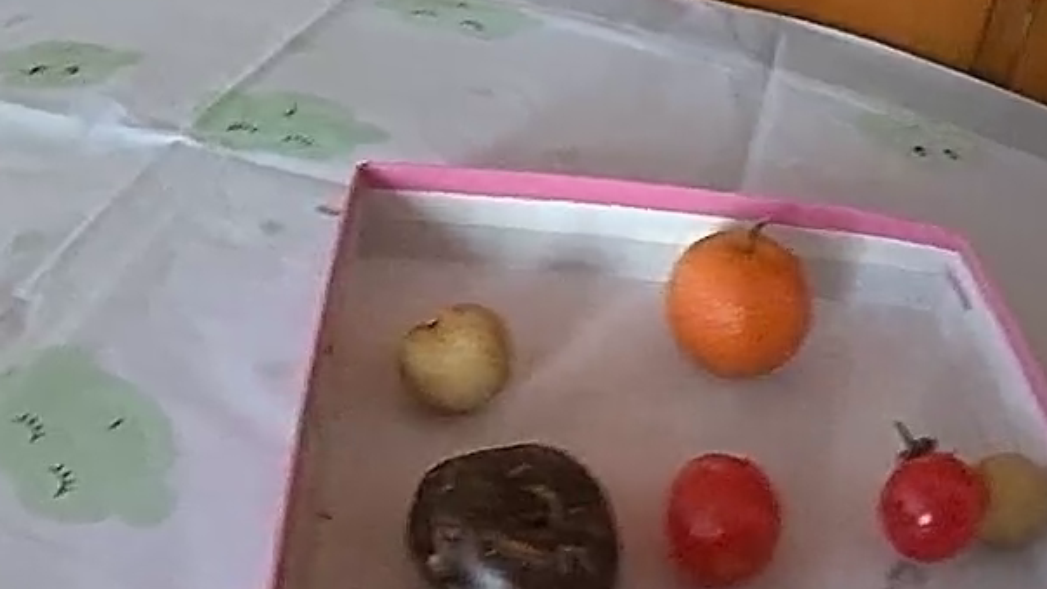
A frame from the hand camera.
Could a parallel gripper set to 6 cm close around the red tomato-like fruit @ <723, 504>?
Yes
